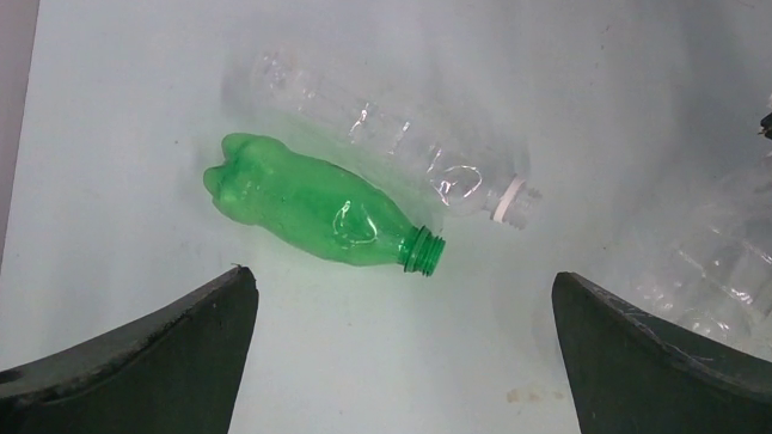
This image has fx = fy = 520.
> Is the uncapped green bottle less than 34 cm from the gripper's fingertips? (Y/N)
Y
